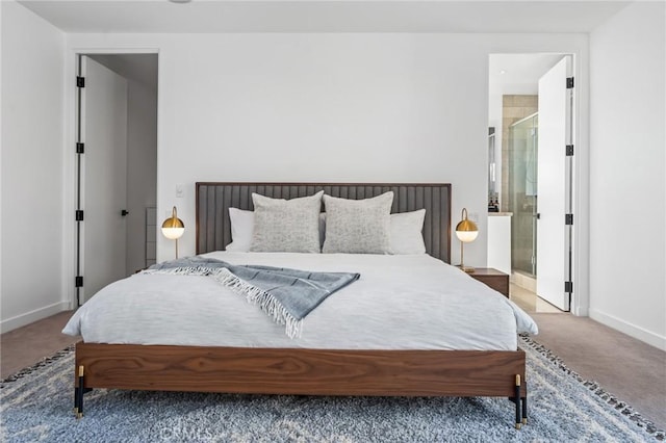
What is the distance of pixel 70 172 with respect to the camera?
4.25m

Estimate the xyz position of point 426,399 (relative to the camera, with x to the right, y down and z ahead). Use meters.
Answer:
(0.45, 0.86, 2.18)

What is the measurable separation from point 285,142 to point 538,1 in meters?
2.35

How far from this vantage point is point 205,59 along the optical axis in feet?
13.8

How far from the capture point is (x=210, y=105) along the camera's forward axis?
4195 millimetres

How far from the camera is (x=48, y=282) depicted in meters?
4.02

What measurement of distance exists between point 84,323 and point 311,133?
267cm

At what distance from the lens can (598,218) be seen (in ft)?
12.9

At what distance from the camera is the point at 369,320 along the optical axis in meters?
1.92

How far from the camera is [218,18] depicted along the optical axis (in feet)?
12.6

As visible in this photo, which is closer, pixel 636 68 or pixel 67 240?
pixel 636 68

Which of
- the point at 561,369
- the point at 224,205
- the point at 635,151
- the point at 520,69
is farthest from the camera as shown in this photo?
the point at 520,69

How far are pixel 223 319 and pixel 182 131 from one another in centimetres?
274

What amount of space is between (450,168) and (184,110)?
252 centimetres

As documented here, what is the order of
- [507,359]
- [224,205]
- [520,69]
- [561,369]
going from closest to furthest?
[507,359]
[561,369]
[224,205]
[520,69]

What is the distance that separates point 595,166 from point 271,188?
2.88 meters

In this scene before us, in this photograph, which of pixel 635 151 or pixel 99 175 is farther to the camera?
pixel 99 175

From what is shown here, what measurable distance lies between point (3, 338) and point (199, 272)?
2092 millimetres

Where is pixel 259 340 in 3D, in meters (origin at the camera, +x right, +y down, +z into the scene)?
(-0.31, 0.51, 1.93)

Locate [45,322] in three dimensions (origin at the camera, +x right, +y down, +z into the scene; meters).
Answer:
(-2.39, 0.84, 3.76)

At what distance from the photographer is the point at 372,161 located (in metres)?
4.16

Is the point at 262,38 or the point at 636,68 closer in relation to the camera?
the point at 636,68

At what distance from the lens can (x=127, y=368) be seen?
1949 mm
